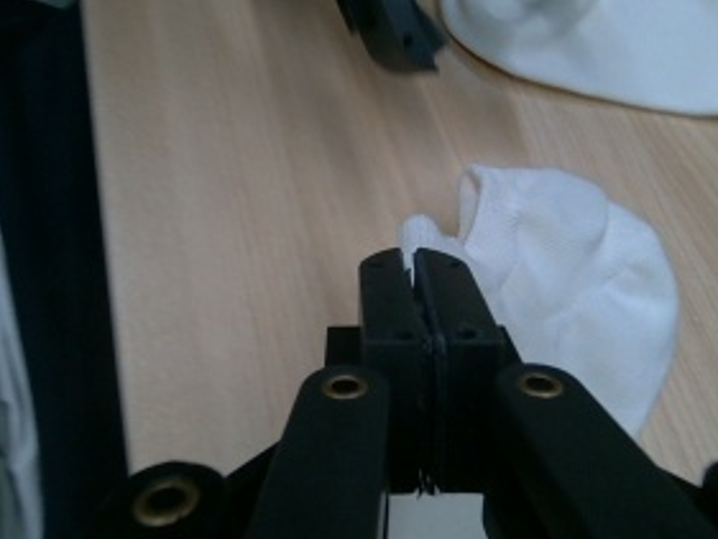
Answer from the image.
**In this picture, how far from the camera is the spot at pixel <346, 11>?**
~6.0 inches

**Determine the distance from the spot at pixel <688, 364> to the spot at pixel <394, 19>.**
~4.9 inches

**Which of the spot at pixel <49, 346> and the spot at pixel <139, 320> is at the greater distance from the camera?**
the spot at pixel <49, 346>

